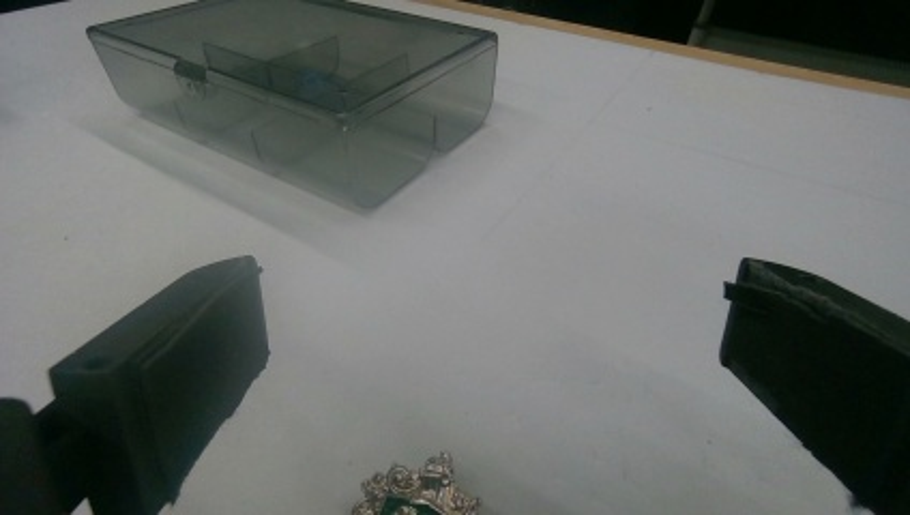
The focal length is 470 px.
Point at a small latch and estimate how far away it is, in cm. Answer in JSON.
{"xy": [187, 71], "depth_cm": 20.8}
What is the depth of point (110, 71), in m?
0.25
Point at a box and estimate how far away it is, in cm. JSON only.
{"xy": [262, 99], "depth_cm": 19.2}
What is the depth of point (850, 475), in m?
0.06
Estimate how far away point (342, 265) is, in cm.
18.5
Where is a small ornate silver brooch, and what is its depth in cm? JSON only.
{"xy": [406, 492], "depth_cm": 11.2}
